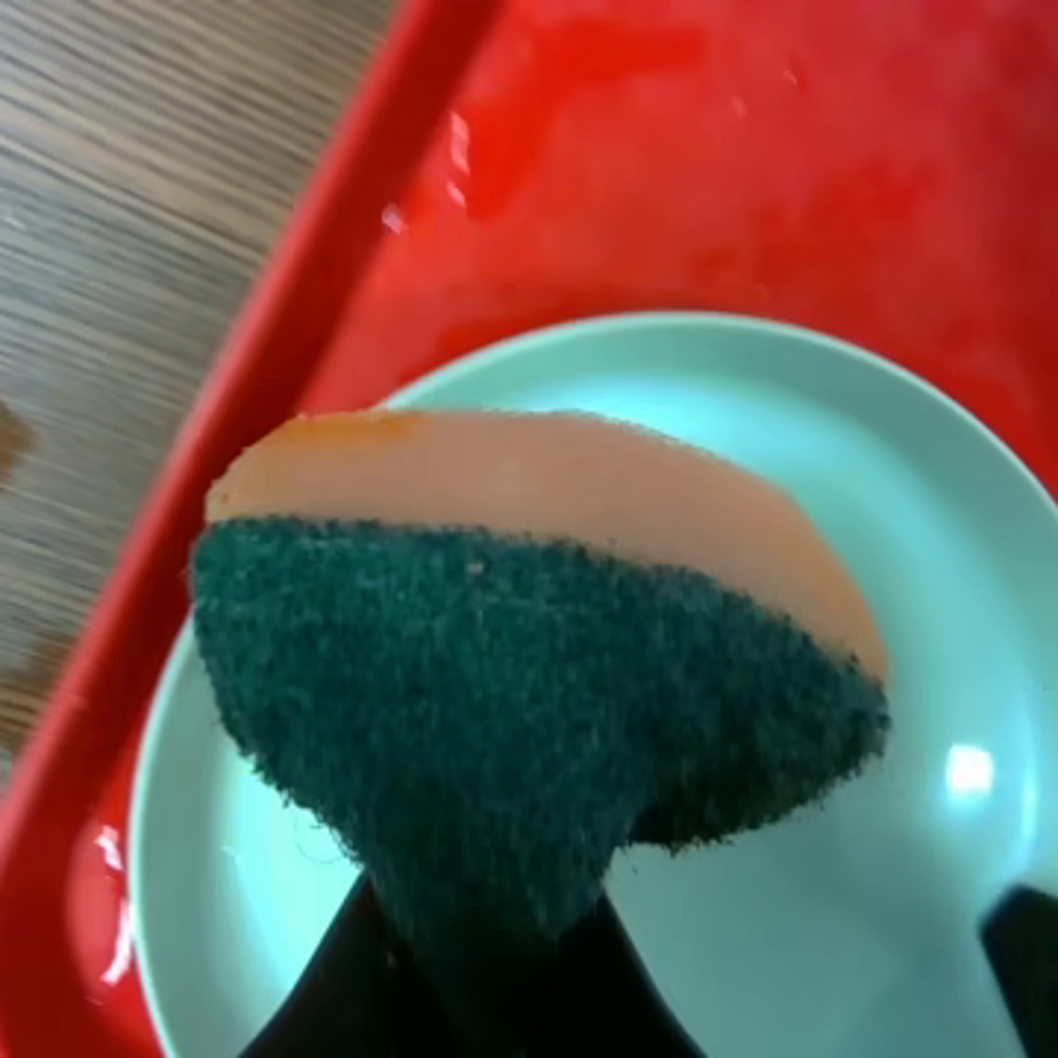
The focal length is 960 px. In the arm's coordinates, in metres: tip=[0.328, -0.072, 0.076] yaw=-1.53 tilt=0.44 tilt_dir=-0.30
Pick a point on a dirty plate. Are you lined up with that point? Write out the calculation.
Dirty plate: pixel (806, 927)
Where the gripper would land: (475, 869)
Gap right in the picture ≈ 0.082 m
Gap up in the picture ≈ -0.052 m
Picture right, in the arm's axes = (cos(yaw), sin(yaw)) = (cos(-1.53), sin(-1.53)) = (0.041, -0.999)
Picture up, in the arm's axes = (-sin(yaw), cos(yaw)) = (0.999, 0.041)
Move = gap right * picture right + gap up * picture up = 0.082 * (0.041, -0.999) + (-0.052) * (0.999, 0.041) = (-0.049, -0.084) m
Goal = tip + move = (0.328, -0.072) + (-0.049, -0.084) = (0.279, -0.156) m
Distance to move = sqrt((-0.049)^2 + (-0.084)^2) = 0.097 m
Lined up (within 0.02 m)? 0.097 >= 0.02, so no
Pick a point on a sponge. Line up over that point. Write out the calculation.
Sponge: pixel (524, 695)
Where the gripper would land: (475, 869)
Gap right in the picture ≈ 0.000 m
Gap up in the picture ≈ 0.023 m
Picture right, in the arm's axes = (cos(yaw), sin(yaw)) = (cos(-1.53), sin(-1.53)) = (0.041, -0.999)
Picture up, in the arm's axes = (-sin(yaw), cos(yaw)) = (0.999, 0.041)
Move = gap right * picture right + gap up * picture up = 0.000 * (0.041, -0.999) + 0.023 * (0.999, 0.041) = (0.023, 0.001) m
Goal = tip + move = (0.328, -0.072) + (0.023, 0.001) = (0.351, -0.071) m
Distance to move = sqrt(0.023^2 + 0.001^2) = 0.023 m
Lined up to begin with (within 0.02 m)? 0.023 >= 0.02, so no
